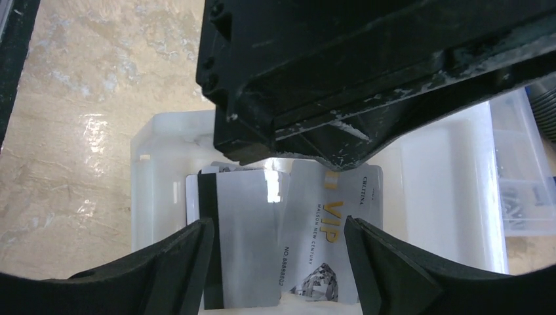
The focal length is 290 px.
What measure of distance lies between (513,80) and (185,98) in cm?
23.8

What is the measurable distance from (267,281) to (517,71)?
0.161 metres

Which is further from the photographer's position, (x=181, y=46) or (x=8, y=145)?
(x=181, y=46)

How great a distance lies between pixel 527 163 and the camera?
0.273 m

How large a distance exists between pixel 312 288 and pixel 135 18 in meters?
0.279

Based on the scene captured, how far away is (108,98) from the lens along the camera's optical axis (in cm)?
23.5

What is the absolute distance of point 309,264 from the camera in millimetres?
179

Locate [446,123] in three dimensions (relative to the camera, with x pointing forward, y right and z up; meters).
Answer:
(0.131, 0.076, 0.017)

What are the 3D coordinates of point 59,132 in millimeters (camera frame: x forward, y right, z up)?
(218, -173, 21)

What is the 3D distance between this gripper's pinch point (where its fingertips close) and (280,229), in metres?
0.037

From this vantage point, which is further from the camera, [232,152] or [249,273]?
[249,273]

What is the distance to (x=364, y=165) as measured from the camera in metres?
0.184

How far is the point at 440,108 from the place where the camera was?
0.272 feet

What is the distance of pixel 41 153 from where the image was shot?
0.210 m

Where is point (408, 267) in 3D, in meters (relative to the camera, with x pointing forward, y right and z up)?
(0.075, 0.033, -0.028)

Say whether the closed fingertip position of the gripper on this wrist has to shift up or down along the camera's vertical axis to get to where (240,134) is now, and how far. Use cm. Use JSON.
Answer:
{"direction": "up", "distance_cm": 4.1}

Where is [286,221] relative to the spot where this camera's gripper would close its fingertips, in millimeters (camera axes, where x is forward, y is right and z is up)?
(37, 4, -3)

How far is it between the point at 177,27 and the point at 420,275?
11.43 inches

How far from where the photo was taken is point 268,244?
180mm

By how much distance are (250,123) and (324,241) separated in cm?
14.3

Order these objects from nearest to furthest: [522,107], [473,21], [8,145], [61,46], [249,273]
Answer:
[473,21] → [249,273] → [8,145] → [61,46] → [522,107]

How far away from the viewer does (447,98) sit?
0.080m

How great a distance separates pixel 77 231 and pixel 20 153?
0.073 meters

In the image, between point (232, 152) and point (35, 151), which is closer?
point (232, 152)

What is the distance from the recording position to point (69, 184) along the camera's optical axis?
0.209m

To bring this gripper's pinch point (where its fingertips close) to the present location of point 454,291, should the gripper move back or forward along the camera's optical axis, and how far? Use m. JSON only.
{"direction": "back", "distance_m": 0.091}

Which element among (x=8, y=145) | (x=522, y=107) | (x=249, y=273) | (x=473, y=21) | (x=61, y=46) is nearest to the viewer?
(x=473, y=21)
